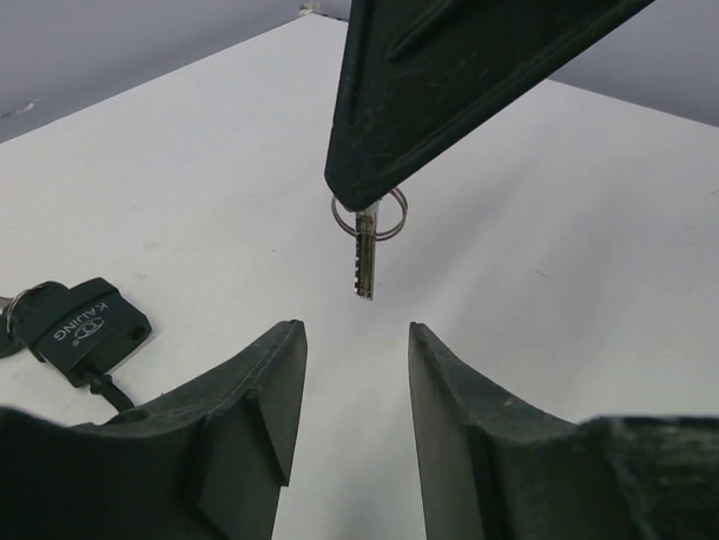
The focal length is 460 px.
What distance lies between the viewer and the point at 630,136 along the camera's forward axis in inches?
17.59

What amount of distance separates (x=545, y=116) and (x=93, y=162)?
0.444m

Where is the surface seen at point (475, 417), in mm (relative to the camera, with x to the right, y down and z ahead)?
(19, 24, 73)

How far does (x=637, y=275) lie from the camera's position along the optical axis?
0.320m

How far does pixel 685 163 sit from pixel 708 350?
0.220 meters

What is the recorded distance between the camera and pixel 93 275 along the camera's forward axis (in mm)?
330

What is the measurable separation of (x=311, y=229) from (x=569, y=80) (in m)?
0.429

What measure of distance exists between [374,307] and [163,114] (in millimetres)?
338

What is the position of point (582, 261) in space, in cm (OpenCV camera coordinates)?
(16.2, -0.6, 33.1)

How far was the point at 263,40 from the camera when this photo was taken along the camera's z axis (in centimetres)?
62.3

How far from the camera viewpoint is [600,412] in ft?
0.822

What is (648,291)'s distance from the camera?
0.309 m

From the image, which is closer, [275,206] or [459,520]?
[459,520]

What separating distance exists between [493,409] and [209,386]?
0.176ft

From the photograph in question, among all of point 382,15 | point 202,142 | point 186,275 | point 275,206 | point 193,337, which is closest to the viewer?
point 382,15

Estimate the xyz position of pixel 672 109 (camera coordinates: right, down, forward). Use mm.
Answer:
(363, -187, 525)

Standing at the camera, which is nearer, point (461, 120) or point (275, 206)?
point (461, 120)

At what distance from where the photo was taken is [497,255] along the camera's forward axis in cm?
33.6

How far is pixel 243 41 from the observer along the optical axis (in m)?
0.620

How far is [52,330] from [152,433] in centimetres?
25.7

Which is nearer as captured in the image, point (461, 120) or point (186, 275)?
point (461, 120)

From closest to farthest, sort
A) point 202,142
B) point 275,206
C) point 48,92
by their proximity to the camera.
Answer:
1. point 275,206
2. point 202,142
3. point 48,92

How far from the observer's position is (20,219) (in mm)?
372
